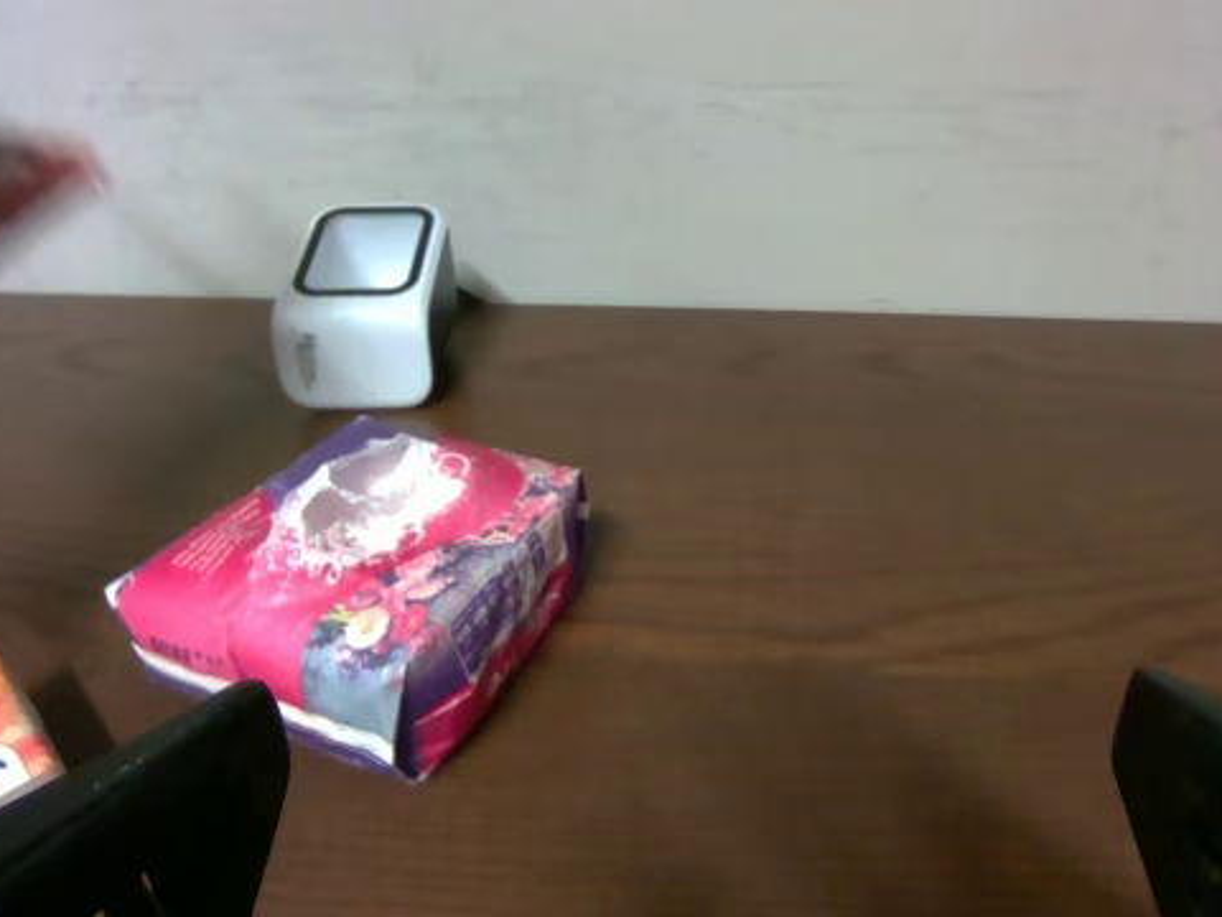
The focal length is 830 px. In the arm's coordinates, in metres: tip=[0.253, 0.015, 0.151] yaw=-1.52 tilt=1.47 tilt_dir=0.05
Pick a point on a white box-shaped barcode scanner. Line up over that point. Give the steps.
White box-shaped barcode scanner: at (370, 301)
Spot straight below the gripper: below the image
Offset right in the image ≈ -0.176 m
Offset up in the image ≈ 0.367 m
Image right, in the arm's axes = (cos(yaw), sin(yaw)) = (cos(-1.52), sin(-1.52)) = (0.051, -0.999)
Image up, in the arm's axes = (-sin(yaw), cos(yaw)) = (0.999, 0.051)
Move = offset right * image right + offset up * image up = -0.176 * (0.051, -0.999) + 0.367 * (0.999, 0.051) = (0.358, 0.195) m
New position = tip + move = (0.253, 0.015) + (0.358, 0.195) = (0.611, 0.210) m
Length of the move = sqrt(0.358^2 + 0.195^2) = 0.408 m
Already lined up (within 0.02 m)? 0.408 >= 0.02, so no
